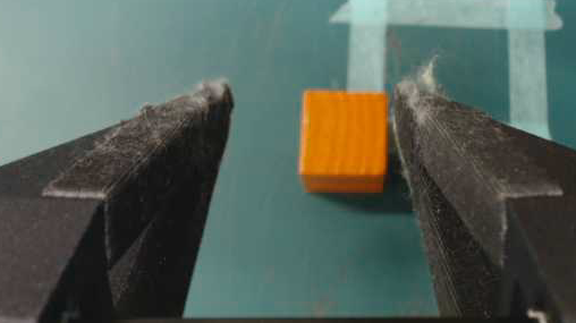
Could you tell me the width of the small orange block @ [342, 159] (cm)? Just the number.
2.5
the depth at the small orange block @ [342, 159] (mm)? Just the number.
210
